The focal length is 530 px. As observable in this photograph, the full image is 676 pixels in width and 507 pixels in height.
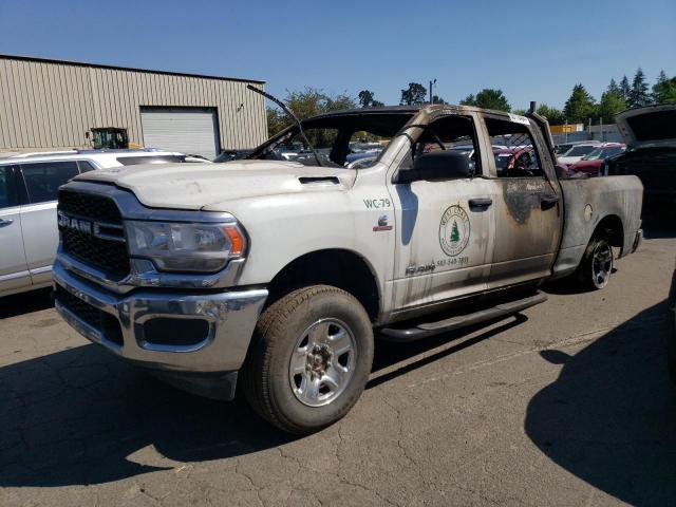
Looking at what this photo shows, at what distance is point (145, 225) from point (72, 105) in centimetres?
2334

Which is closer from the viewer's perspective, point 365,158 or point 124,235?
point 124,235

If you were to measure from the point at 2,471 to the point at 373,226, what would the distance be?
242cm

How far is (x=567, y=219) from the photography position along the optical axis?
4871 mm

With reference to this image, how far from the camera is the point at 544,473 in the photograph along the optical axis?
2686mm

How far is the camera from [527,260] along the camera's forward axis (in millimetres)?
4469

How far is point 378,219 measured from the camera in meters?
3.26

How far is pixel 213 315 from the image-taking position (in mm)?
2580

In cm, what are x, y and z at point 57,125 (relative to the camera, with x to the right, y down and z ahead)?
(-1180, -540, 2248)

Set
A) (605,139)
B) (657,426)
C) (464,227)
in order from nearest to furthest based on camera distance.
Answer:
(657,426), (464,227), (605,139)

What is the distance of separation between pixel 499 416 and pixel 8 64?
77.6 ft

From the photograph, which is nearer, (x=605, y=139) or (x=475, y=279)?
(x=475, y=279)

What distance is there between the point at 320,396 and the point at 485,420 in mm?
1015

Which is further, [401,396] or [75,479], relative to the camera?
[401,396]

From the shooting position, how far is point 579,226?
506 centimetres

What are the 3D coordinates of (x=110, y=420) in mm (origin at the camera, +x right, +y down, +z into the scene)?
(-1434, 1055, 3367)

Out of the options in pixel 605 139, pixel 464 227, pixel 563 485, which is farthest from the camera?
pixel 605 139

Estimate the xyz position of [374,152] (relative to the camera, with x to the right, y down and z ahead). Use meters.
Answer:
(0.29, -0.80, 4.22)

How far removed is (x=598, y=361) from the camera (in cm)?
407

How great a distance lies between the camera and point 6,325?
545 cm

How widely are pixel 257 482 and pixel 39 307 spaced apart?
15.1 ft

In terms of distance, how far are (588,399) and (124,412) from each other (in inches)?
119

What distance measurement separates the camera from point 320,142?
5066mm
